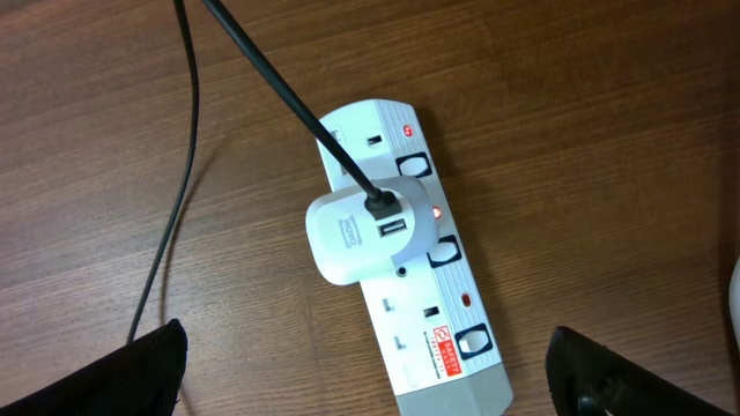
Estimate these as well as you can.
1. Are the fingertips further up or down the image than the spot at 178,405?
up
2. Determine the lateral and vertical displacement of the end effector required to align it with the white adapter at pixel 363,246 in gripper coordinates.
2 mm left; 28 mm down
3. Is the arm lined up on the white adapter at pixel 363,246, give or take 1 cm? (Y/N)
N
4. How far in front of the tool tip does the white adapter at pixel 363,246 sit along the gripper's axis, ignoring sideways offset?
96 mm
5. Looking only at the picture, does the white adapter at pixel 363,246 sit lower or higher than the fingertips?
higher
